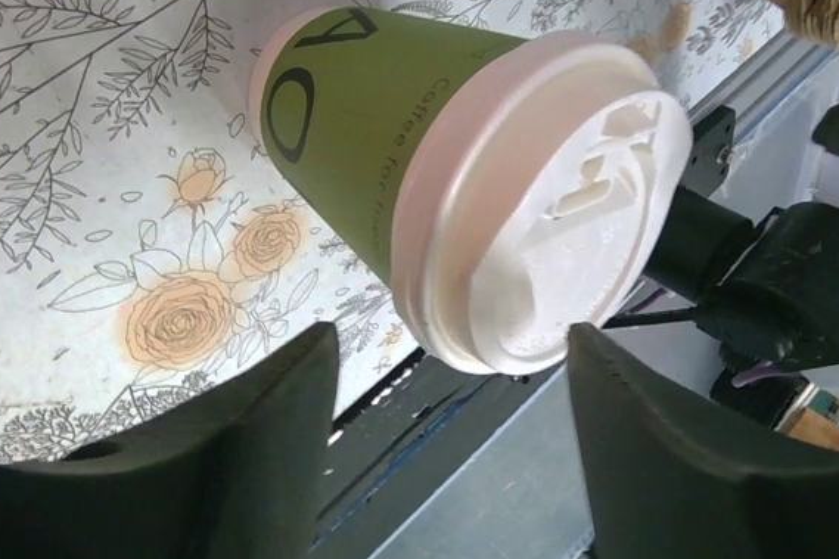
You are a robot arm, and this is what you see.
Lining my fingers up with the cup takes a sideways move of 5 millimetres to the right.
The left/right gap between the gripper fingers and the round white plastic lid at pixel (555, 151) measures 20 millimetres to the right.
The cup lies ahead of the gripper tips, along the gripper axis, by 14 millimetres.
